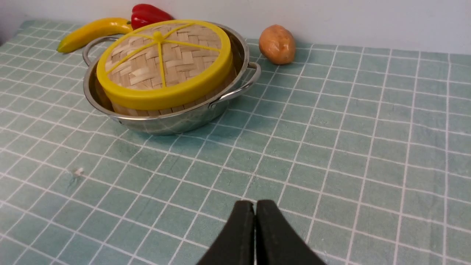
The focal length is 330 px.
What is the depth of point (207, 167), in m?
0.49
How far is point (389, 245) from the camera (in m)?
0.38
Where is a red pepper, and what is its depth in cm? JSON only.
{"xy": [148, 15], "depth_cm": 73.1}
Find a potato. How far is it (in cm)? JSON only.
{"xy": [277, 44], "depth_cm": 60.7}
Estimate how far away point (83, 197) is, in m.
0.49
